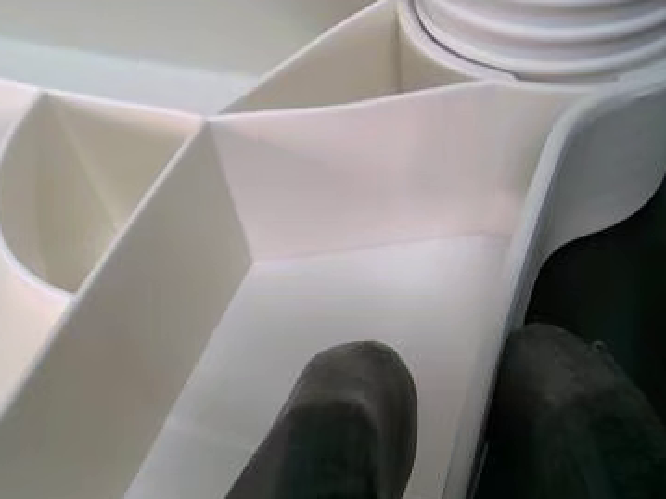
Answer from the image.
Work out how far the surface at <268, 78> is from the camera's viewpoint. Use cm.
About 15.5 cm

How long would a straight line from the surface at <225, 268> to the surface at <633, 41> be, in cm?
About 8.7 cm

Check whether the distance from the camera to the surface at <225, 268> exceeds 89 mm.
Yes

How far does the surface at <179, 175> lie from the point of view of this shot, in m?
About 0.138 m

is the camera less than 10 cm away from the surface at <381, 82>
No

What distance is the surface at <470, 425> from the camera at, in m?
About 0.085 m

